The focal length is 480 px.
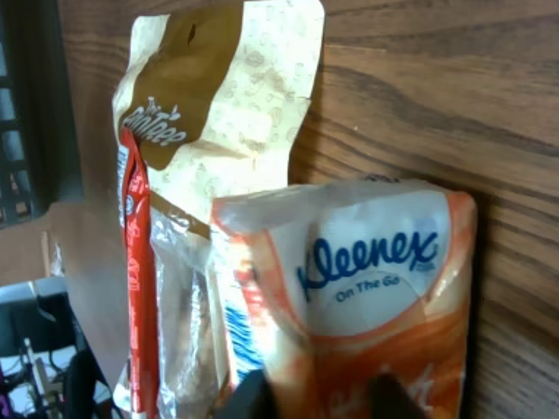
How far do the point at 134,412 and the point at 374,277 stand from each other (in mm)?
177

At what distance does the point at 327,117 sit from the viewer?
13.6 centimetres

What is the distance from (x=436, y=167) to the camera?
106mm

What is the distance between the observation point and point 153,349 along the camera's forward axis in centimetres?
21.1

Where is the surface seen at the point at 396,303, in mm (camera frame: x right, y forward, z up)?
(22, 86, -17)

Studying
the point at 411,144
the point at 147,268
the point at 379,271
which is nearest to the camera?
the point at 379,271

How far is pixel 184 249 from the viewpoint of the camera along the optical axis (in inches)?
6.87

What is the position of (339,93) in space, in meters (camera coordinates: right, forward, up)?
(0.017, 0.130, 0.032)

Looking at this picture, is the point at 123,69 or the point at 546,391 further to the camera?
the point at 123,69

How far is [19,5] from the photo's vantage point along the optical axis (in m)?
0.406

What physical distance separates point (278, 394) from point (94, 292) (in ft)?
1.667

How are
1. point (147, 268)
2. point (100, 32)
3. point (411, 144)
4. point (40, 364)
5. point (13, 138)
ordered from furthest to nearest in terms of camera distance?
point (40, 364)
point (13, 138)
point (100, 32)
point (147, 268)
point (411, 144)

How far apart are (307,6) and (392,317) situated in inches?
3.61

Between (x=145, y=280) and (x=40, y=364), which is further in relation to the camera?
(x=40, y=364)

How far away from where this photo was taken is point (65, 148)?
46.6 cm

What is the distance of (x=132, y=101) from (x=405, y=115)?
145mm

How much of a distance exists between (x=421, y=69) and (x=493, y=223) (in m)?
0.038

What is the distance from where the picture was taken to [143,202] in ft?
0.626

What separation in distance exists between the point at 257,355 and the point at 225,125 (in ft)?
0.295

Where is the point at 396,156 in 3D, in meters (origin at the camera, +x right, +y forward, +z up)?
(0.029, 0.115, 0.013)

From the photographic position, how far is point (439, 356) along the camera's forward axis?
93 millimetres

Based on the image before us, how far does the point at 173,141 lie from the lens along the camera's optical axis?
0.562 feet

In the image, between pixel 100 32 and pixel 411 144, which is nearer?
pixel 411 144
